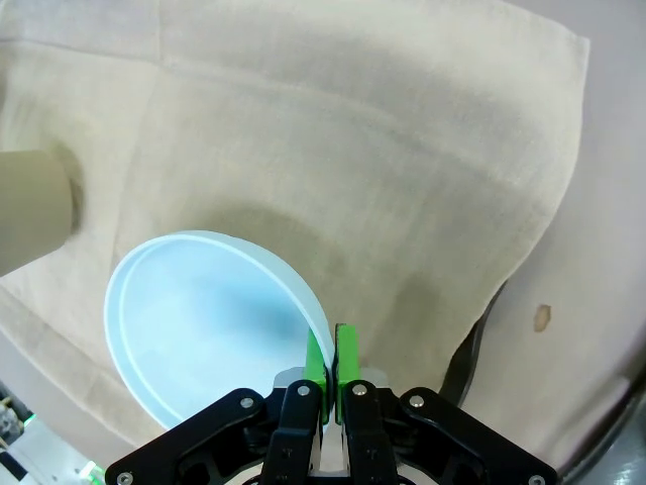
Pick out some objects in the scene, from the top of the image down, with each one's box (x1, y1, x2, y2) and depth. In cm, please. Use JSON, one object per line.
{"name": "beige cloth", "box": [0, 0, 588, 444], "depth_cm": 15.2}
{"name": "beige cup", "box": [0, 151, 73, 277], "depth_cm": 15.5}

